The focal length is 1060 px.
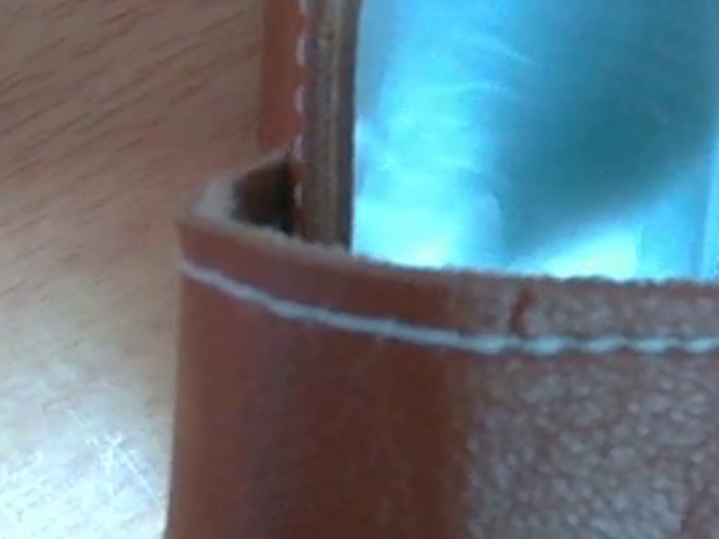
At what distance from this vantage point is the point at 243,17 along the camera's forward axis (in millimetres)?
131

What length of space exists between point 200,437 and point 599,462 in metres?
0.022

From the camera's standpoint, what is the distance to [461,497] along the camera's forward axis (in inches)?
2.18

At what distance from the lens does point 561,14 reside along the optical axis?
14.0cm

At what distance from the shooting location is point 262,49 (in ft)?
0.427

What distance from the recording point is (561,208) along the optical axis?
0.485 feet

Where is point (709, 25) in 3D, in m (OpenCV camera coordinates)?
(0.048, -0.034, 0.148)

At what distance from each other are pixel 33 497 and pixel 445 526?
0.099 m

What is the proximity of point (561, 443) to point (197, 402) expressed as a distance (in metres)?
0.020

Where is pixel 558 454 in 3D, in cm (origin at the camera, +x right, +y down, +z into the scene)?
(1.0, 0.9, 5.6)

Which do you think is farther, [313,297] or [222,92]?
[222,92]

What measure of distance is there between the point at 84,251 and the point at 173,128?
0.76 inches

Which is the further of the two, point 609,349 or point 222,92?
point 222,92

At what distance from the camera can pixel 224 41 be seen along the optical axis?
0.131 m

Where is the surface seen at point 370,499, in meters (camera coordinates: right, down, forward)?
(0.000, 0.012, 0.056)

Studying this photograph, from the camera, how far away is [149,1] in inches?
4.95

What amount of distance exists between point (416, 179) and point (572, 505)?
8.6 centimetres

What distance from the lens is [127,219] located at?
0.436 feet

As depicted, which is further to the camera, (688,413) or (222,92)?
(222,92)

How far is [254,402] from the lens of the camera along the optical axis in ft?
0.188
